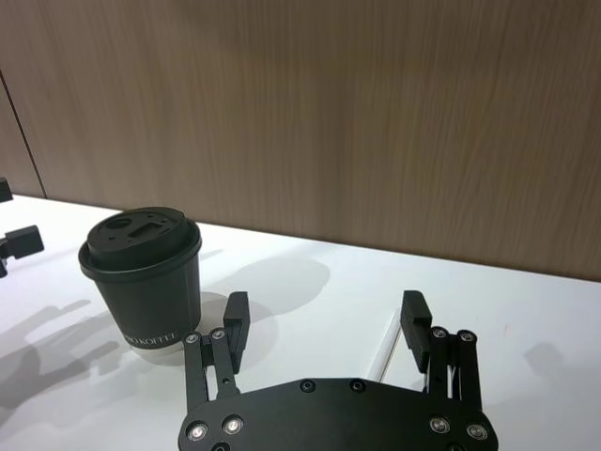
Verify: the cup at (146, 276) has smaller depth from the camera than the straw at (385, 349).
yes
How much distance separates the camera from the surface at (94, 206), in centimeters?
58.0 cm, roughly.
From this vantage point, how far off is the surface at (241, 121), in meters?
Somewhere near 0.425 m.
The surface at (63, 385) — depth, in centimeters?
Its depth is about 28.4 cm.
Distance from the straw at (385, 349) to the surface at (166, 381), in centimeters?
The distance is about 17.9 cm.
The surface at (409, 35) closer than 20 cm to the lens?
no
